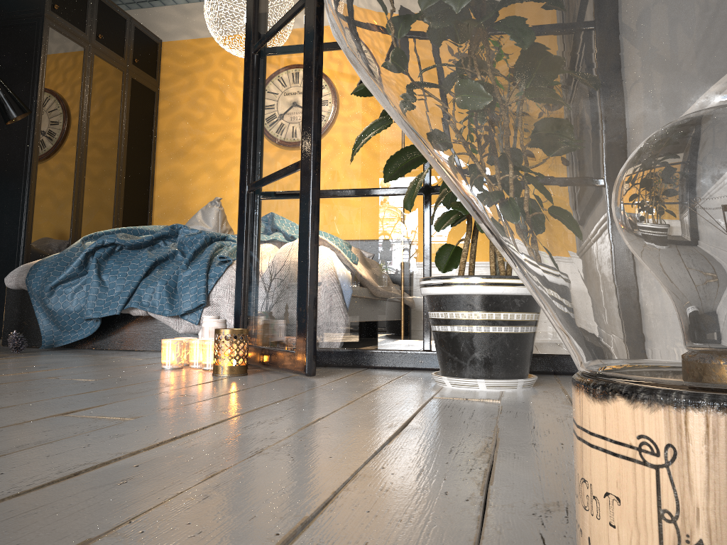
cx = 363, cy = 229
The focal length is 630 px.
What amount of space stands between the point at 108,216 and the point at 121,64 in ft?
4.10

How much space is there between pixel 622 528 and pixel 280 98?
2049 mm

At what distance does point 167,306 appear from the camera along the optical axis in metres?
2.83

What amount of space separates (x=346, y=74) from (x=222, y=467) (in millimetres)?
1841

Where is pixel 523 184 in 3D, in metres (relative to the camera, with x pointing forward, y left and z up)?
(0.27, -0.07, 0.02)

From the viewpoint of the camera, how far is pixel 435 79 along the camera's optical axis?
276mm

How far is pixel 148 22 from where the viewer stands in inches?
228

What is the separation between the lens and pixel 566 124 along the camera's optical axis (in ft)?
0.78

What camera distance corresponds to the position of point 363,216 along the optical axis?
7.58 ft

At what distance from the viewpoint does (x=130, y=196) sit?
17.0ft

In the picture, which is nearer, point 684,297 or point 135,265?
point 684,297

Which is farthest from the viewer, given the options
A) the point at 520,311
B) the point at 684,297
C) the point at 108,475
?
the point at 520,311

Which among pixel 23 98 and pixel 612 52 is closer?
pixel 612 52

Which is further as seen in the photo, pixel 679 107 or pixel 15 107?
pixel 15 107

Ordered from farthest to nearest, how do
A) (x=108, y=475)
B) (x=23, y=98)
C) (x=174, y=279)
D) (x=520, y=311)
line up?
(x=23, y=98) → (x=174, y=279) → (x=520, y=311) → (x=108, y=475)

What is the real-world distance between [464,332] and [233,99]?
170 inches

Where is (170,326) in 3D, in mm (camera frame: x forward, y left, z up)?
(2870, 884, -441)

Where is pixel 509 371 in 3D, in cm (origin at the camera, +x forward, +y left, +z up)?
(164, -38, -37)

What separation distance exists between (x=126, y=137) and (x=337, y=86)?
3311 mm

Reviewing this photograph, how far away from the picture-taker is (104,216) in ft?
15.9

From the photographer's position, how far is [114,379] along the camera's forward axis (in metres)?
1.77

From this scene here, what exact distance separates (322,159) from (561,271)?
2126mm

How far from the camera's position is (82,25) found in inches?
183
